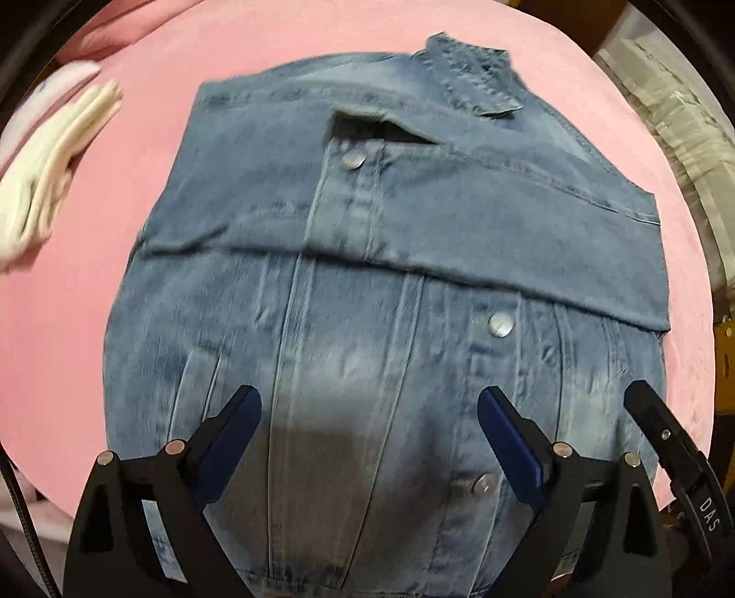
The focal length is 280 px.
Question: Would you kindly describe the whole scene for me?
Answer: A blue denim jacket lies on a pink surface with its sleeves folded across it. Two dark gripper fingers reach in from the bottom of the view, and some pale fabric items can be seen near the left and right edges.

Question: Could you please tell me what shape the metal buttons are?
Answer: The metal buttons are round.

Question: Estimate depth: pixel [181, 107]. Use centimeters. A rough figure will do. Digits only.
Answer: 24

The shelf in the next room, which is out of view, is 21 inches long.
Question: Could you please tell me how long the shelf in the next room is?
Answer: The shelf in the next room is 21 inches long.

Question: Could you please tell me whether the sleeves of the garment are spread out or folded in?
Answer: Folded in across the front

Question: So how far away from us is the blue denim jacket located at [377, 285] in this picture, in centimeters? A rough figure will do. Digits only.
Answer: 18

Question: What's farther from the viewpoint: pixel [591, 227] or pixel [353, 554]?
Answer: pixel [591, 227]

